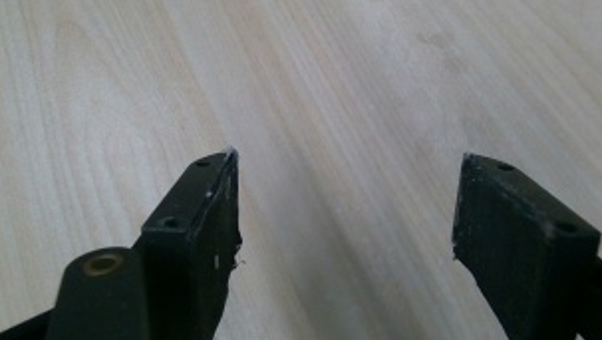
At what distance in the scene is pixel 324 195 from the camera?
0.137 meters

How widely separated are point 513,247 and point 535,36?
9.8 cm

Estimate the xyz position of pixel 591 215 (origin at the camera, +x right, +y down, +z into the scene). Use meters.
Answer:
(0.088, 0.014, 0.130)

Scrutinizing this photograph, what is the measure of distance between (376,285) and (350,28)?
86mm

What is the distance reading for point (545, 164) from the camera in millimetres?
134

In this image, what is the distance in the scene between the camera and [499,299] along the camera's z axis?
82mm

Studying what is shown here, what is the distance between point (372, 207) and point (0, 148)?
129 mm

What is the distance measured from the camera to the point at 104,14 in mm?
158

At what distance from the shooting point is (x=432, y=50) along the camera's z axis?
0.475 ft

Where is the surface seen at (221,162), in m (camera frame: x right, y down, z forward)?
(-0.017, -0.002, 0.092)

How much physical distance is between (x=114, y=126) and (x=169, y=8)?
48 millimetres

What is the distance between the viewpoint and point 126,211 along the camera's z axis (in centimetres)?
14.1

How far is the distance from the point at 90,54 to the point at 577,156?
169 mm

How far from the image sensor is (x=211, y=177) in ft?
0.282

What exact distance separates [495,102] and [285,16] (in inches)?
3.06

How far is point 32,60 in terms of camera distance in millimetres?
157

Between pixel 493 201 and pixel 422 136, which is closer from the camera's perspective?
pixel 493 201

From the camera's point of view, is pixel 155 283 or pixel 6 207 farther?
pixel 6 207

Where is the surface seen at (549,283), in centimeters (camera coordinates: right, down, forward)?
(4.0, 1.8, 7.0)

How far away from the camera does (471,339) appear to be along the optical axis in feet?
0.412

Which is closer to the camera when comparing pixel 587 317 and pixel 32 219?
pixel 587 317
